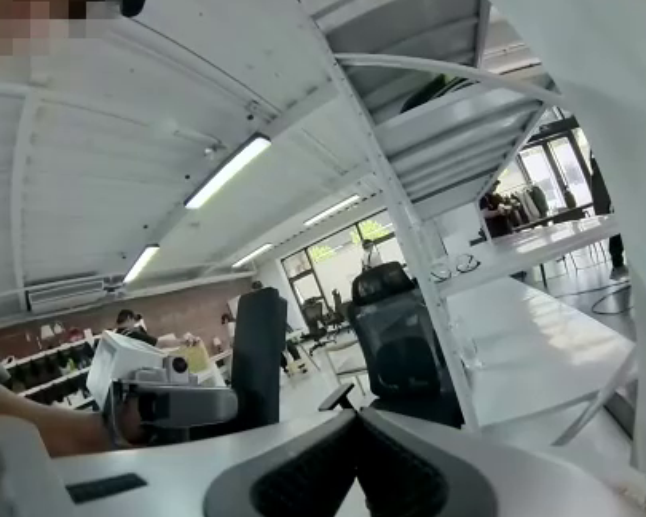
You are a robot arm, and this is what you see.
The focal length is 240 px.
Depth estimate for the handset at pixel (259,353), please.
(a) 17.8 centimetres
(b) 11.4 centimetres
a
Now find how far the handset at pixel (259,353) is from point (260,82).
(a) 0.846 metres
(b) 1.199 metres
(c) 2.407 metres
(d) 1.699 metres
c
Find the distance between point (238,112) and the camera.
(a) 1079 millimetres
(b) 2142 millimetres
b
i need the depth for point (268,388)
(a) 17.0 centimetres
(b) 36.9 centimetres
a
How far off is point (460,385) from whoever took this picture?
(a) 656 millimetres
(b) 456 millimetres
b
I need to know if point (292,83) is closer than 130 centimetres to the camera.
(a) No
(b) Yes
a
